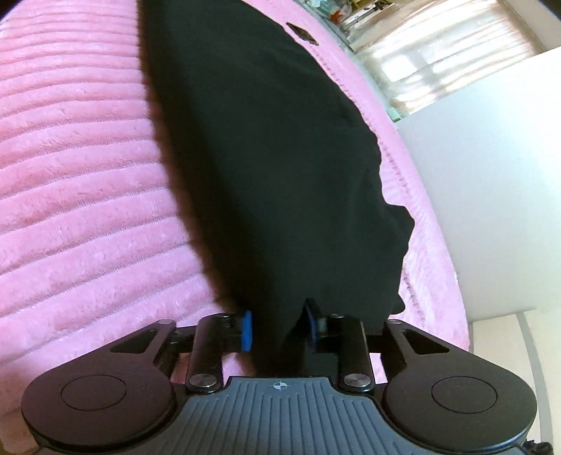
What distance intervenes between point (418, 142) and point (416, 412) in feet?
4.301

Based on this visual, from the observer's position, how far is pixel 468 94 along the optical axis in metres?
0.836

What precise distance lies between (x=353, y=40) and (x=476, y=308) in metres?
1.944

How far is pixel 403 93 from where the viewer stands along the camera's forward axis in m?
1.424

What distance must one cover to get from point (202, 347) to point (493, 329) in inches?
55.31

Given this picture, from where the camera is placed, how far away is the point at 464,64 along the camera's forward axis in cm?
109.4

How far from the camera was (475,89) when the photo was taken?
0.804 meters

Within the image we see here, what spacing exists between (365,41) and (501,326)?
2003mm

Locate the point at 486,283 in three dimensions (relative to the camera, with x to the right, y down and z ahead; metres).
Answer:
(0.997, 0.195, 0.993)

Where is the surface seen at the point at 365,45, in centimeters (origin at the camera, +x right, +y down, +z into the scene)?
(58.8, -144.7, 141.8)

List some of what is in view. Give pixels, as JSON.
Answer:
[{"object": "pink blanket", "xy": [77, 182]}, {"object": "bright curtained window", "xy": [431, 59]}]

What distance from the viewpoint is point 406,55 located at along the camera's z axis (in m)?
1.303

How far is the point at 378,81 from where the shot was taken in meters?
1.480

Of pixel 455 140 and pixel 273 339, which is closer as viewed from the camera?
pixel 273 339

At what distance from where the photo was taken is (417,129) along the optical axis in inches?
41.53

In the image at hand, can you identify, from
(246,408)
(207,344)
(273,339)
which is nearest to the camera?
(246,408)

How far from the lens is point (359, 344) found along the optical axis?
0.076 meters

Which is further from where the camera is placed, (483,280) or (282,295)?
(483,280)
